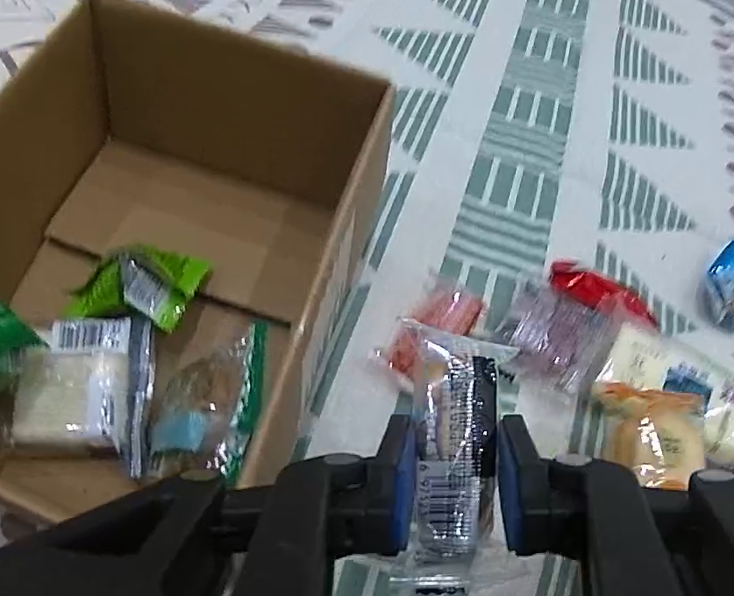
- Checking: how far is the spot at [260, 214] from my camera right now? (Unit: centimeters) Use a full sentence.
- The spot at [260, 214] sits 32.2 cm from the camera.
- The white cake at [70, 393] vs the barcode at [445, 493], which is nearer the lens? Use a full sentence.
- Of the white cake at [70, 393] and the barcode at [445, 493], the lower depth value goes to the barcode.
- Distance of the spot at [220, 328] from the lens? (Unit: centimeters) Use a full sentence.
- In camera coordinates, the spot at [220, 328] has a depth of 29.2 cm.
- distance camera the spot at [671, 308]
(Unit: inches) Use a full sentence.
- The camera sees the spot at [671, 308] at a depth of 13.8 in.
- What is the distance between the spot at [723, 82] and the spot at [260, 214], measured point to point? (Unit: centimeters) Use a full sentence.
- The 3D distance between the spot at [723, 82] and the spot at [260, 214] comes to 41.5 cm.
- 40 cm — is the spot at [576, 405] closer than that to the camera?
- Yes.
